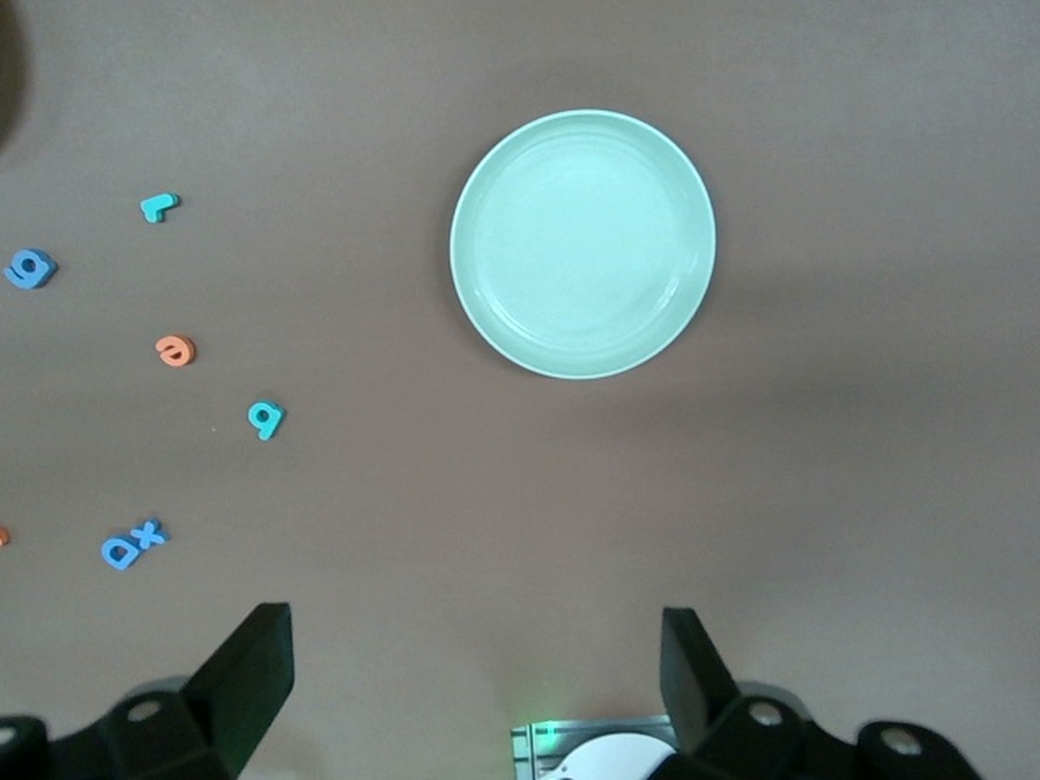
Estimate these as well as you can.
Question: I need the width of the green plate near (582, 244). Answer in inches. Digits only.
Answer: 7.8

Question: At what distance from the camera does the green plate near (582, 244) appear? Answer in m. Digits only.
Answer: 0.487

